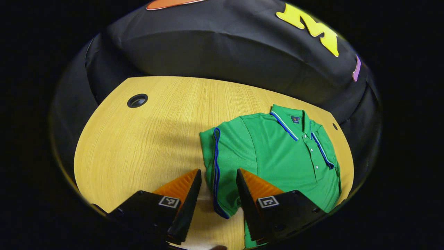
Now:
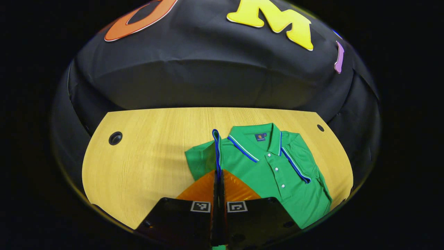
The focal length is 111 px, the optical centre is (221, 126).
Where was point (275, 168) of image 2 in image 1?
[311, 149]
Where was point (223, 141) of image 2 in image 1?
[267, 116]
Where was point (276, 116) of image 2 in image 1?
[303, 107]
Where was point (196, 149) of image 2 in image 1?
[243, 119]
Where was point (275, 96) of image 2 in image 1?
[303, 88]
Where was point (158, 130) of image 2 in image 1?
[196, 96]
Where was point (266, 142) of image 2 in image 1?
[300, 125]
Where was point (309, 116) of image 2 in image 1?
[327, 114]
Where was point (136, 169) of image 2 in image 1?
[165, 136]
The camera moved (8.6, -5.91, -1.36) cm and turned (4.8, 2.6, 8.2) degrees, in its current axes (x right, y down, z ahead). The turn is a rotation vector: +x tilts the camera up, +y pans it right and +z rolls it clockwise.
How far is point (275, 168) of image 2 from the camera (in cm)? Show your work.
Same point in image 1: (311, 149)
Lens distortion: too large to triangulate
Depth ≈ 20.9 cm
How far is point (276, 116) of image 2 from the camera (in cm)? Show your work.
Same point in image 1: (303, 107)
Lens distortion: too large to triangulate
Depth ≈ 37.6 cm
